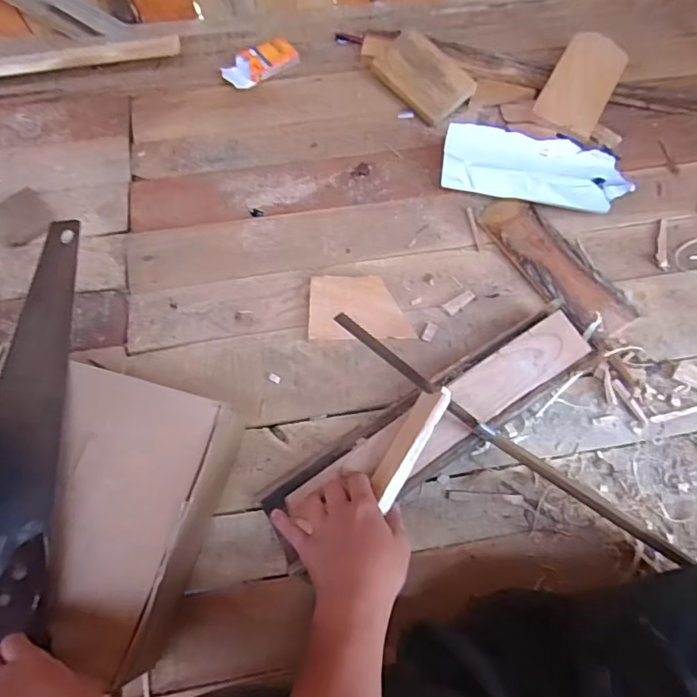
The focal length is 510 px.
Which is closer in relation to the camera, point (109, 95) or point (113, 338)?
point (113, 338)

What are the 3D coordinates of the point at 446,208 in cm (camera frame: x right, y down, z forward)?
(14.3, -20.6, 73.9)

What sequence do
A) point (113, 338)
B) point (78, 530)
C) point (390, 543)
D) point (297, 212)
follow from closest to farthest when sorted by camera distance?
point (390, 543)
point (78, 530)
point (113, 338)
point (297, 212)

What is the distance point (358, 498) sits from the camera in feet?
1.523

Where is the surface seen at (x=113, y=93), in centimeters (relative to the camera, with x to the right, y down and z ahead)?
(-37.7, -40.9, 81.5)

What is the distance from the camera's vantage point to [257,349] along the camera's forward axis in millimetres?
654

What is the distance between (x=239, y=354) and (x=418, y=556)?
0.322 meters

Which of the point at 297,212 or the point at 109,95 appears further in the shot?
the point at 109,95

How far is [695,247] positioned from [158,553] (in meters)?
0.781

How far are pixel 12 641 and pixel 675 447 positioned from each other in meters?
0.685

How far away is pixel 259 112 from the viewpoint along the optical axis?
0.804 meters

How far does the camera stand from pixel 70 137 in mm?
785

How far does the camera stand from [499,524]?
574mm

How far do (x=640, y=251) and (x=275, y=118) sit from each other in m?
0.583

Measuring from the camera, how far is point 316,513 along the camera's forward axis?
0.470 metres

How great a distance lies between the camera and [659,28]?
34.25 inches

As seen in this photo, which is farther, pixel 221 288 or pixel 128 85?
pixel 128 85

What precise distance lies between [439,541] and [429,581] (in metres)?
0.042

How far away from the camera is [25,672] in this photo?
36.4 cm

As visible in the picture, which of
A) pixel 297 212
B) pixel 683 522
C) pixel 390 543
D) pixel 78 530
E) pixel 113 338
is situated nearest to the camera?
pixel 390 543

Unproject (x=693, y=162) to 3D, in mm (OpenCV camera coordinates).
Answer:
(531, -286, 771)

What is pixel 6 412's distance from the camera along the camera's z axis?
515mm

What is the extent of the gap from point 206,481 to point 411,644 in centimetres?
24.1
